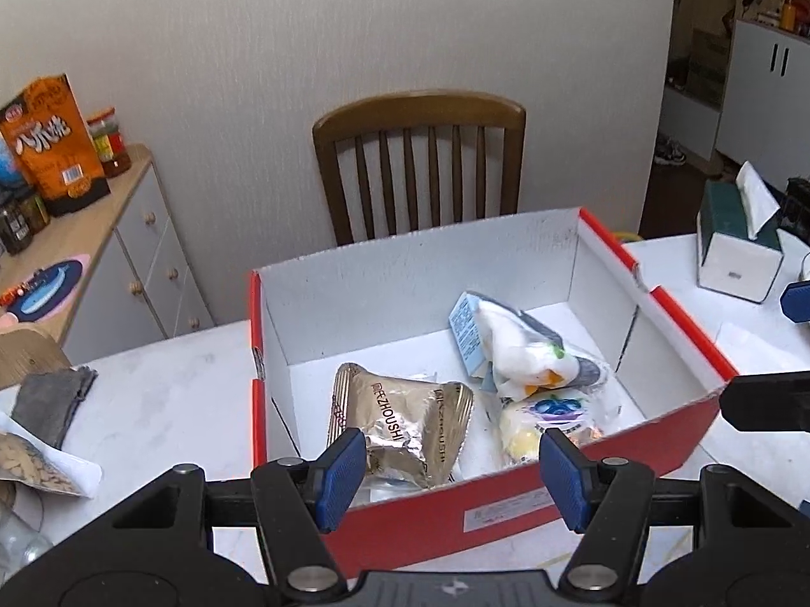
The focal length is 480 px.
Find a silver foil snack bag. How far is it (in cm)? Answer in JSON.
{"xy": [414, 424], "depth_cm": 27.8}
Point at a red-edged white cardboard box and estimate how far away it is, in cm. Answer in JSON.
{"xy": [375, 303], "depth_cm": 39.3}
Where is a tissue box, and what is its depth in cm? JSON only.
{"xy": [739, 266], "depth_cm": 44.4}
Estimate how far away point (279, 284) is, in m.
0.352
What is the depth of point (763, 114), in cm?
185.3
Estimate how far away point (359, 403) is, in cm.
29.1
